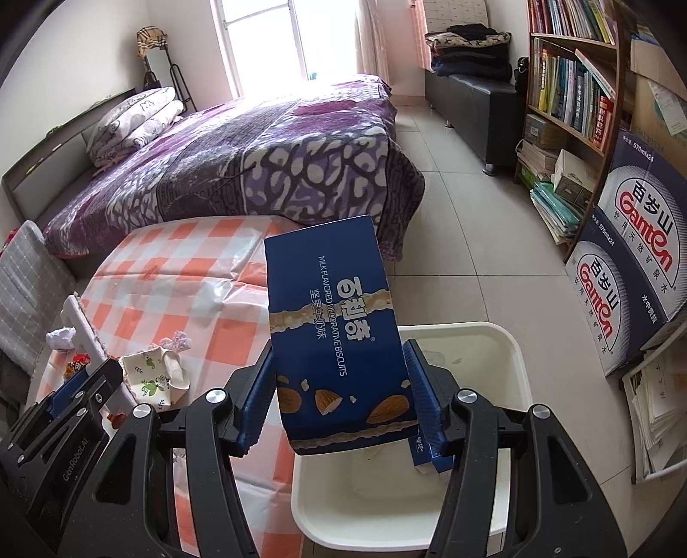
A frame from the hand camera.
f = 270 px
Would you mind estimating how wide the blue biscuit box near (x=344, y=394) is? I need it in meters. About 0.052m
